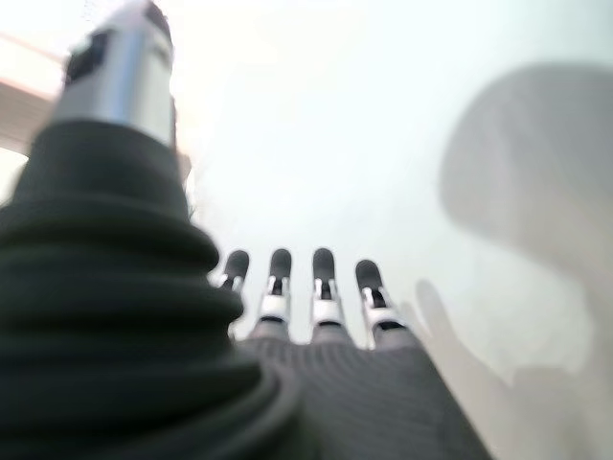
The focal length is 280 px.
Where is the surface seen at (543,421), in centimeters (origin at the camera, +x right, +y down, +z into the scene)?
(19.8, 14.0, 20.8)

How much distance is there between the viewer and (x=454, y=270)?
0.851 ft

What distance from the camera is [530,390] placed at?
0.708ft

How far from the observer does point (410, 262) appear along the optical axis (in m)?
0.29

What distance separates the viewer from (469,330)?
24.7 cm

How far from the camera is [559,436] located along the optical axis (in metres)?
0.20

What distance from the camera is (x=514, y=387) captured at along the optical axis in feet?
0.73

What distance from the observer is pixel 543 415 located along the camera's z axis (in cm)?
20.8

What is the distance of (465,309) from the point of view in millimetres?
251

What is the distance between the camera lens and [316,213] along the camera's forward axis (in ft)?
1.28
